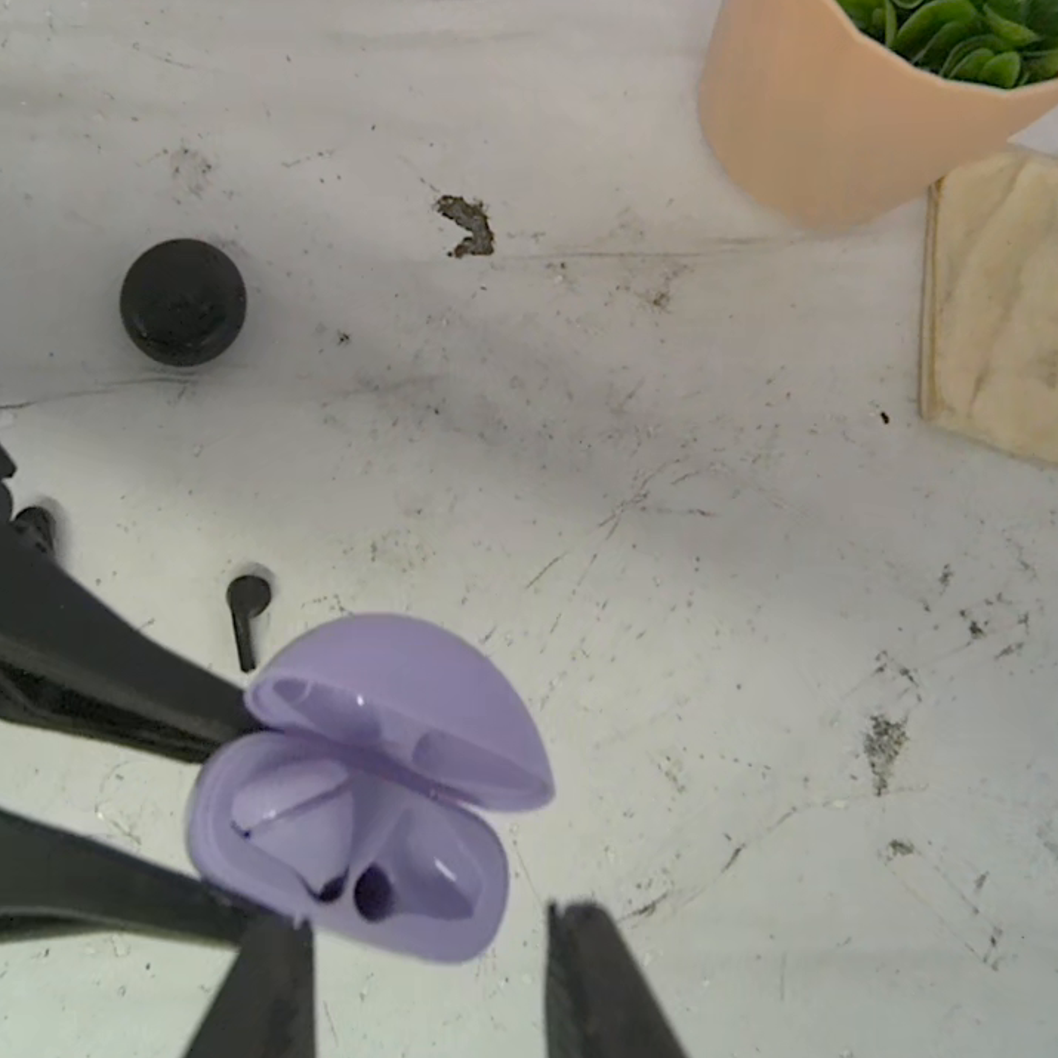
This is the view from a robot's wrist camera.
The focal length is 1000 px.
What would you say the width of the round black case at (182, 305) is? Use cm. 5.0 centimeters
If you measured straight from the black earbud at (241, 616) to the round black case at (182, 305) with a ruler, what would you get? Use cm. 11.5 centimeters
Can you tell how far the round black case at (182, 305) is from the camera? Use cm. 39.1 centimeters
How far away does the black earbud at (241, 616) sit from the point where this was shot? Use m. 0.365 meters
